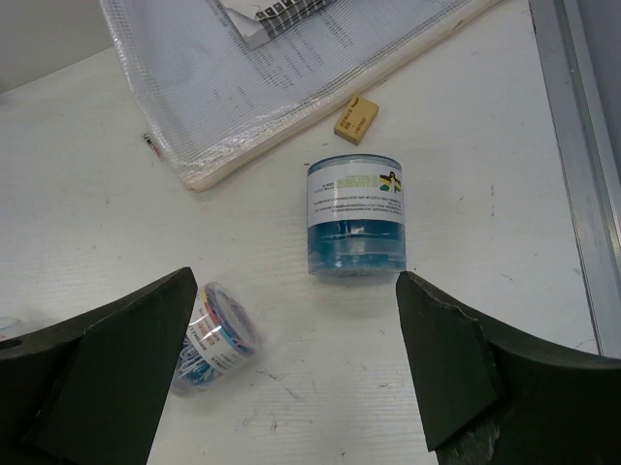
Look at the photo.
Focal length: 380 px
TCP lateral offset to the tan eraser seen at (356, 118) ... right 4.0 centimeters
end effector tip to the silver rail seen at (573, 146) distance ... 26.3 centimeters
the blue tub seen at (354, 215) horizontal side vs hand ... right
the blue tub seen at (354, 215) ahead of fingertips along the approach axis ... 7.2 centimeters
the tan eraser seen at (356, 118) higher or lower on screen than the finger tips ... higher
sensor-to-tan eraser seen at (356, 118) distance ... 29.0 centimeters
